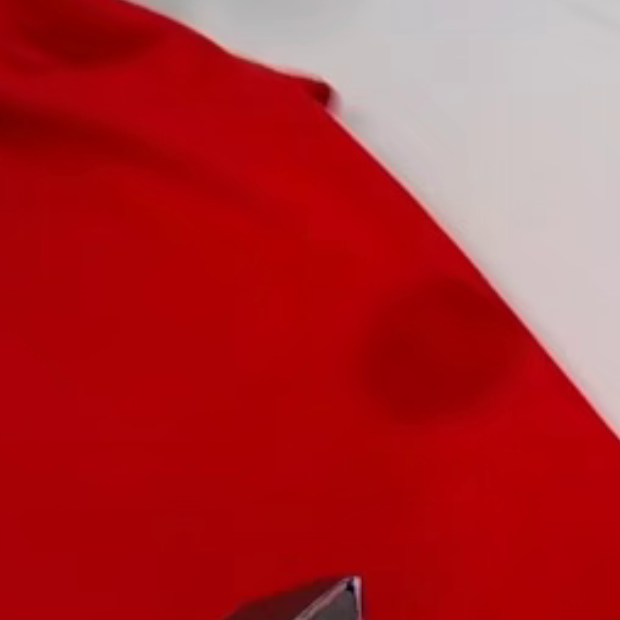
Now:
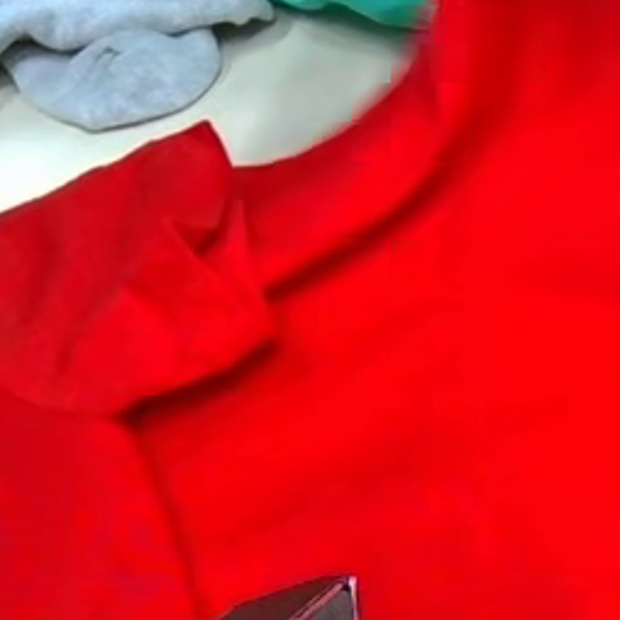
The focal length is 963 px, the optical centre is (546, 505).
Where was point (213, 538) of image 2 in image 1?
out of view
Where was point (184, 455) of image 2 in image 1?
out of view
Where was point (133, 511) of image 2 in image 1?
out of view
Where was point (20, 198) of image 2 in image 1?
out of view
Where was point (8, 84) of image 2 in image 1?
out of view
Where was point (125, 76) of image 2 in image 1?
out of view
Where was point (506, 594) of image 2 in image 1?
out of view
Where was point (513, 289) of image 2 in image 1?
out of view
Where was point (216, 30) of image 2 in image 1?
out of view
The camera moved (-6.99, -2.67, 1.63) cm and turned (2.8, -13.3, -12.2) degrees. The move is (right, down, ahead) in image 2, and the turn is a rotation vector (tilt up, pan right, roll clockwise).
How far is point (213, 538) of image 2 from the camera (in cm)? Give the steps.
In image 1: out of view, so can't triangulate
Estimated depth: about 22.4 cm
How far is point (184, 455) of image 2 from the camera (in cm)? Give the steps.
In image 1: out of view, so can't triangulate
Estimated depth: about 24.0 cm
